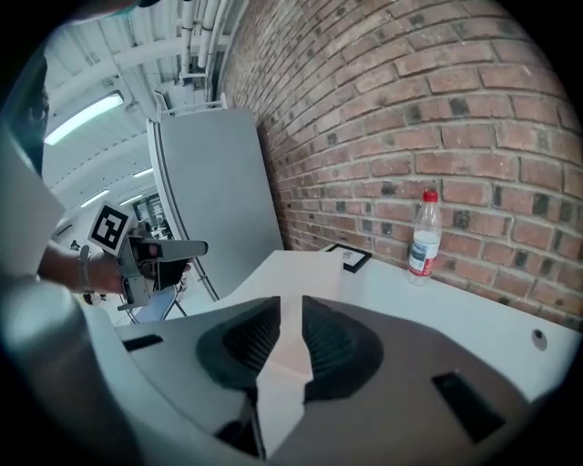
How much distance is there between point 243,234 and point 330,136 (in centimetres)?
61.5

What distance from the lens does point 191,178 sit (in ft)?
1.783

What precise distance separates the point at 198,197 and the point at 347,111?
691mm

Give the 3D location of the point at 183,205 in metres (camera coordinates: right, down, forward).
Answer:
(-0.505, -0.121, 0.545)

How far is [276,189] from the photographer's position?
852mm

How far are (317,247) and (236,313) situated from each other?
646 mm

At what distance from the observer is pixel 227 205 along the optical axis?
0.659 m

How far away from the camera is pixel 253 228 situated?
75.8 centimetres

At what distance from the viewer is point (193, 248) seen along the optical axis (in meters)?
0.184

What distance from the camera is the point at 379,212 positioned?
365 mm

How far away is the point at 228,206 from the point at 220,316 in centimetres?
67.8

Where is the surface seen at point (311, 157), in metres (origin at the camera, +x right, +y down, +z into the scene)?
(0.081, -0.296, 0.516)

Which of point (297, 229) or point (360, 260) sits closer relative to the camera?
point (360, 260)

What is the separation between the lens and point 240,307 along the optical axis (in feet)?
0.287

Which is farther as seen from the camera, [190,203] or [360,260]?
[190,203]

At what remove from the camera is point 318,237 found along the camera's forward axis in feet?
2.168

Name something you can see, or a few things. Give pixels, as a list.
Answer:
- board (289, 369)

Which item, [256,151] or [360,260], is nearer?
[360,260]
